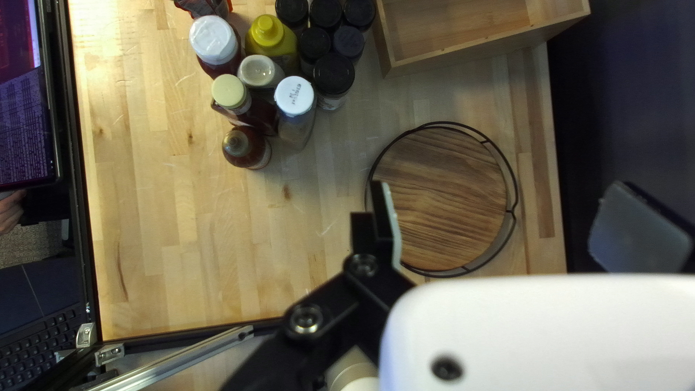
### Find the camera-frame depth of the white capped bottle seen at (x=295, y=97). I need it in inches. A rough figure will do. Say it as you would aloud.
Sixteen inches.

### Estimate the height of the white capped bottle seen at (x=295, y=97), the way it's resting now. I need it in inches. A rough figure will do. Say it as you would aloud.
Eight inches.

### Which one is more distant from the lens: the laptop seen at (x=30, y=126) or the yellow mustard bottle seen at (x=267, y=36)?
The laptop.

